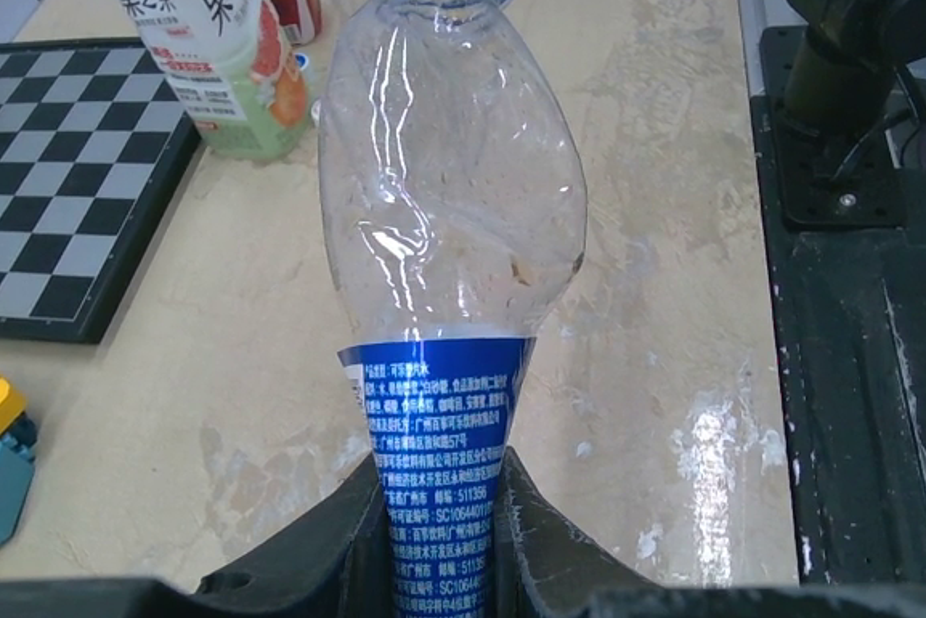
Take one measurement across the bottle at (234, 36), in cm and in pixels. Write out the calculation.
Physical size ≈ 8.6 cm
Edge pixels: (166, 76), (275, 13)
Size in pixels = sqrt((275 - 166)^2 + (76 - 13)^2) = 126 px
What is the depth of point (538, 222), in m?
0.113
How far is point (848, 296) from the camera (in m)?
0.367
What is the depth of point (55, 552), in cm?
35.2
